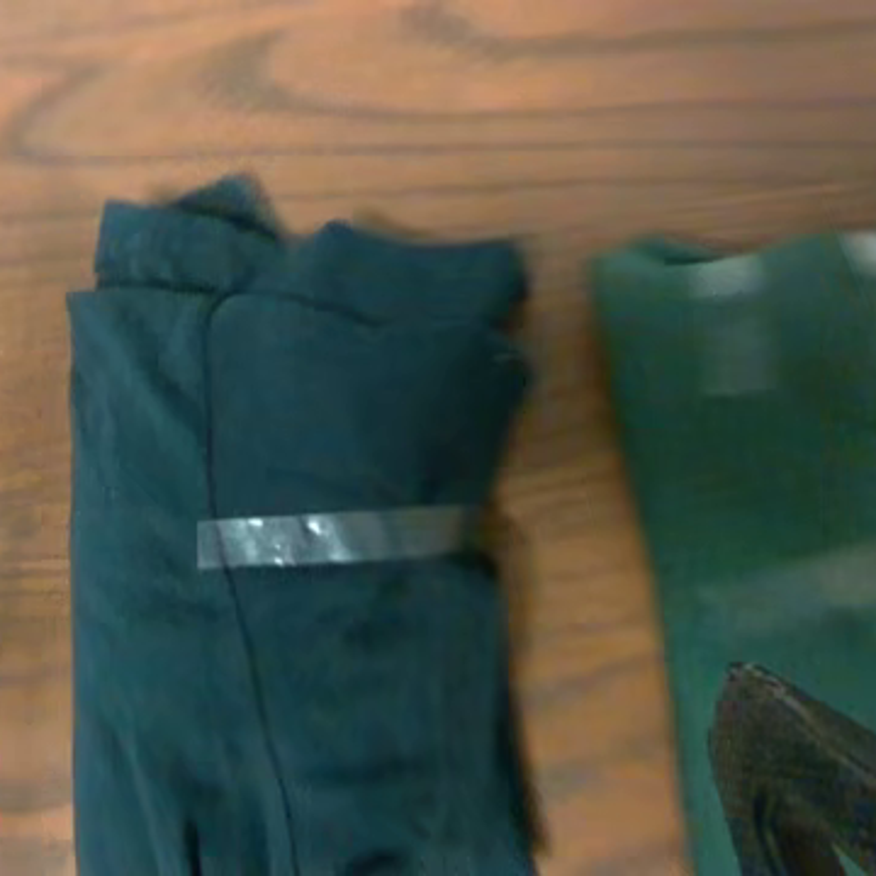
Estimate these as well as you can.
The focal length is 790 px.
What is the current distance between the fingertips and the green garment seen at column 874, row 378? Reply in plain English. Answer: 15.4 centimetres from the fingertips.
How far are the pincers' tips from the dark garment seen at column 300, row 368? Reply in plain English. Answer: About 13.4 centimetres.
